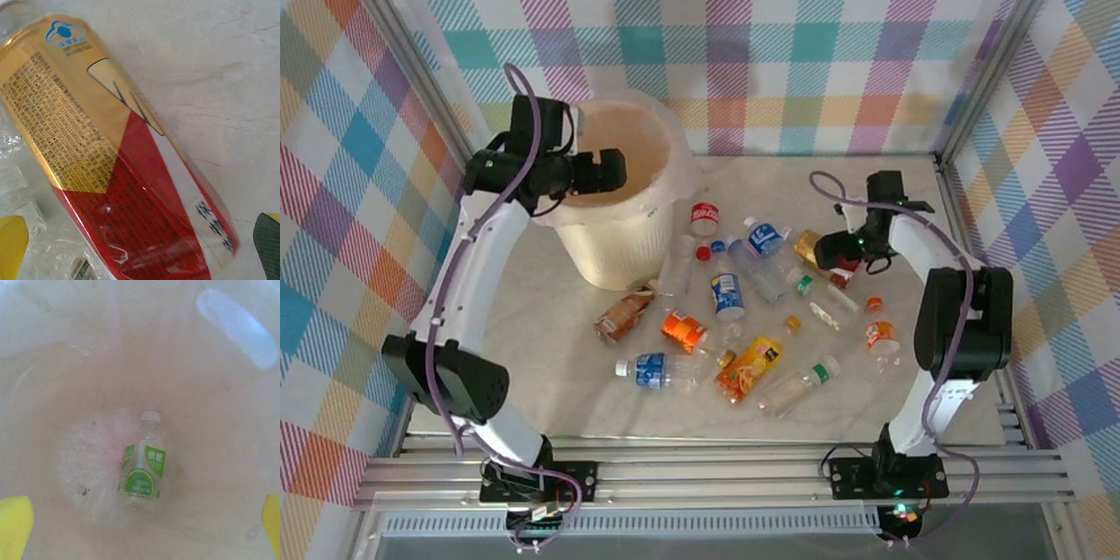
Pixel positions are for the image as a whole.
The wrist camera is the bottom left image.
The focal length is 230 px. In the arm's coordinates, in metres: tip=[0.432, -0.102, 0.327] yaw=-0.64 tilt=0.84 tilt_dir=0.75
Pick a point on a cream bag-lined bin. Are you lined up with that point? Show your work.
Cream bag-lined bin: pixel (44, 397)
Going straight down, the gripper lands at: (109, 509)
Gap right in the picture: about -0.092 m
Gap up in the picture: about 0.129 m
Picture right, in the arm's axes = (cos(yaw), sin(yaw)) = (cos(-0.64), sin(-0.64)) = (0.802, -0.597)
Picture up, in the arm's axes = (-sin(yaw), cos(yaw)) = (0.597, 0.802)
Move = gap right * picture right + gap up * picture up = -0.092 * (0.802, -0.597) + 0.129 * (0.597, 0.802) = (0.003, 0.158) m
New position = tip + move = (0.432, -0.102) + (0.003, 0.158) = (0.435, 0.056) m
Length of the move = sqrt(0.003^2 + 0.158^2) = 0.158 m
Lined up (within 0.02 m)? 0.158 >= 0.02, so no
